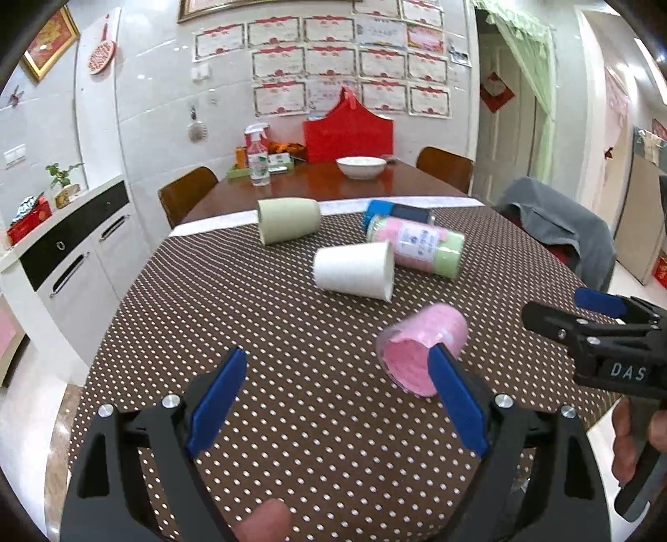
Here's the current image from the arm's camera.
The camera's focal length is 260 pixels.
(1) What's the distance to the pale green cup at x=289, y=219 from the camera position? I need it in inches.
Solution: 16.5 inches
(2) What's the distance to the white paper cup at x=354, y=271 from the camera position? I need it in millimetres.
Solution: 289 millimetres
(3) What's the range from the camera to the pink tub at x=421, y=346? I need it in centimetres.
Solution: 19.2 centimetres
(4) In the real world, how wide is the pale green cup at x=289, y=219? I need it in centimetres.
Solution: 7.3 centimetres
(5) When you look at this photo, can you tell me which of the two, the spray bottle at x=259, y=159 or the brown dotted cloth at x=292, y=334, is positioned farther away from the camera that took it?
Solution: the spray bottle
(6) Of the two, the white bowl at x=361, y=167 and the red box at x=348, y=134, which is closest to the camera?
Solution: the white bowl
